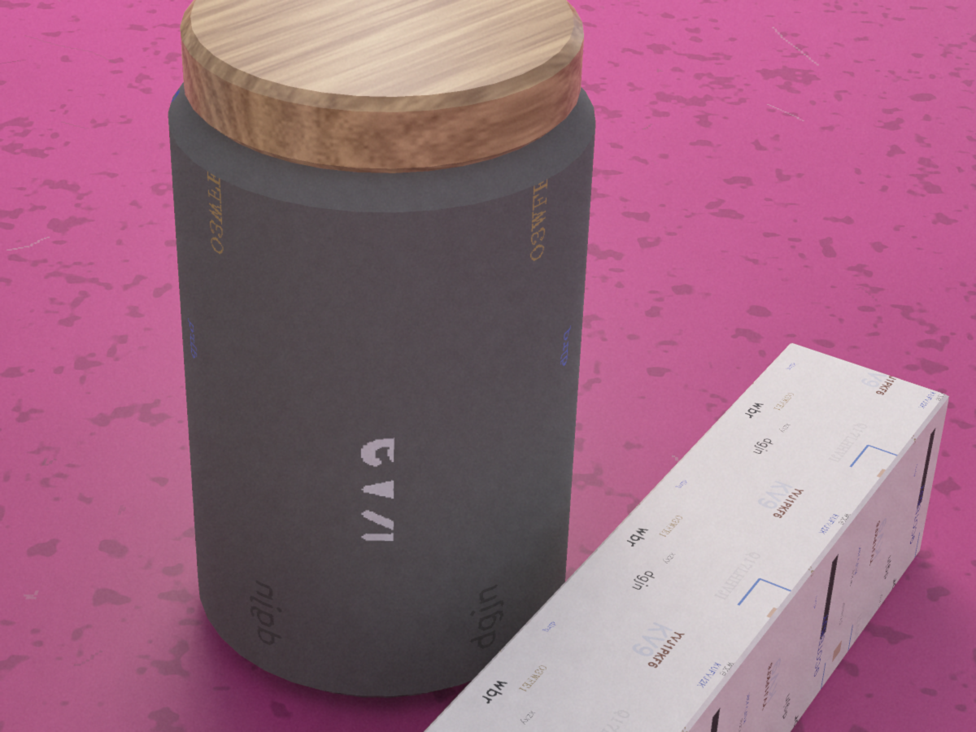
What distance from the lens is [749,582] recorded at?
0.383 metres

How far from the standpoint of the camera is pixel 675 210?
60.6 centimetres

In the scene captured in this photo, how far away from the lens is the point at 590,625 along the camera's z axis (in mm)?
371

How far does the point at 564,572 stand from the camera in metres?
0.436

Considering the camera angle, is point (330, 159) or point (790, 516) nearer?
point (330, 159)

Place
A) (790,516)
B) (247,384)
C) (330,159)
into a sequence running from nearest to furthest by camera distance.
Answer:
(330,159), (247,384), (790,516)

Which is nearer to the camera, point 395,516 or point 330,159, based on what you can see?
point 330,159

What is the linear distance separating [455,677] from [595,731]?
7.0 centimetres

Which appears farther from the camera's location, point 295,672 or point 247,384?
point 295,672

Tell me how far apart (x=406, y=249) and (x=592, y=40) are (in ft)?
1.236

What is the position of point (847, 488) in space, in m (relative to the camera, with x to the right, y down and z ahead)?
(0.075, 0.026, 0.410)

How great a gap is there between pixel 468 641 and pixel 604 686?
0.189 ft

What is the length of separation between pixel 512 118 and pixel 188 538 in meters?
0.159

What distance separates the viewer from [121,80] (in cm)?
67.2

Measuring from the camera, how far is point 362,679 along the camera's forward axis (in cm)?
40.8

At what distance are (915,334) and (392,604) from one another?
0.214m

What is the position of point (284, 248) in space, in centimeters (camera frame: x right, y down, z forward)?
(-3.7, -2.1, 35.6)

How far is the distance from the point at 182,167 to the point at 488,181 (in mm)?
59

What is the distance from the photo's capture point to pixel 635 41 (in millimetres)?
713

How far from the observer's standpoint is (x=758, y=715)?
387 millimetres

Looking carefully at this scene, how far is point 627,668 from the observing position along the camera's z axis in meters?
0.362

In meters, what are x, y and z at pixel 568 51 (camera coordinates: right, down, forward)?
(0.015, -0.058, 0.362)

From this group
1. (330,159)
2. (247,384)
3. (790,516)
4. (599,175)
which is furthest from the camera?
(599,175)
